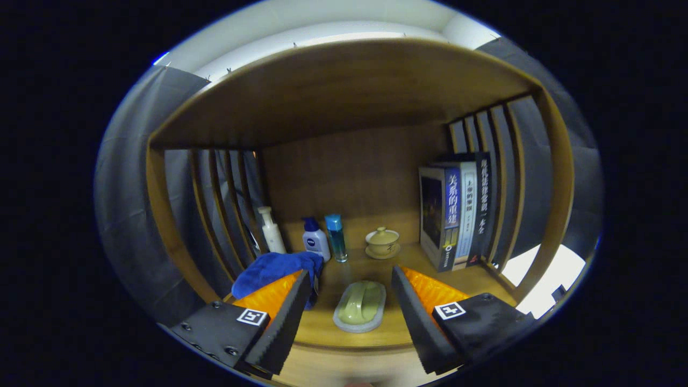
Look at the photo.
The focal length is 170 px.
The blue cloth at [271, 269] — depth (centimetres)? Roughly is fine.
Answer: 29cm.
Quick one: depth of the pump bottle at [271, 231] (centimetres)? Roughly is fine.
Answer: 42cm.
Please tell me whether the white bottle at [315, 238] or the books at [456, 215] is farther from the camera.
Answer: The white bottle.
Who is nearer to the camera, the spot at pixel [280, 267] or the spot at pixel [317, 146]?
Answer: The spot at pixel [280, 267].
From the camera's point of view, which is nearer: the lidded cup at [382, 242] or the pale green dish at [360, 306]?
Answer: The pale green dish.
Which one is deeper in the image, the spot at pixel [413, 131] or the spot at pixel [428, 84]?
Answer: The spot at pixel [413, 131].
What distance is the spot at pixel [334, 186] from the camera at (centimetres)? Roughly is fine.
Answer: 46cm.
what is distance of the spot at pixel [465, 155] to the camera
In centimetres, please. Roughly is fine.
Answer: 25cm.
